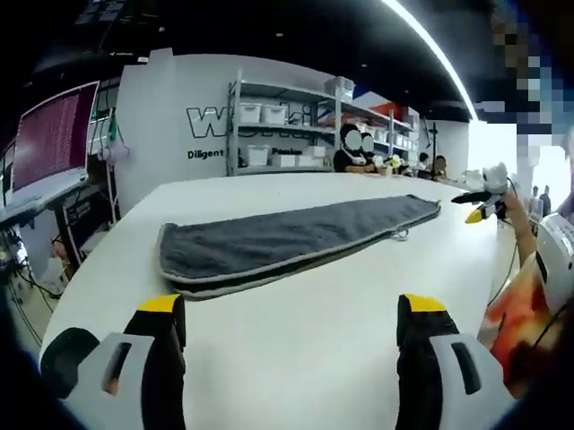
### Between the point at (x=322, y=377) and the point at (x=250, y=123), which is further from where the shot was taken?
point at (x=250, y=123)

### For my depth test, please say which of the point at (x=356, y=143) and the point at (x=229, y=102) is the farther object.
point at (x=229, y=102)

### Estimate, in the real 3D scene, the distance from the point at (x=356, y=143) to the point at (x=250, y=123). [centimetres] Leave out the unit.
121

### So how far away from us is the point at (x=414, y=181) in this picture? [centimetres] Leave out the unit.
132

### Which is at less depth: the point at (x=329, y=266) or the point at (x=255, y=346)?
point at (x=255, y=346)

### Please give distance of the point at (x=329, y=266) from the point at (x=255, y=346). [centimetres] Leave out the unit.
14

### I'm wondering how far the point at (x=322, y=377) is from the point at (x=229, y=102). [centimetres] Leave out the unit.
299

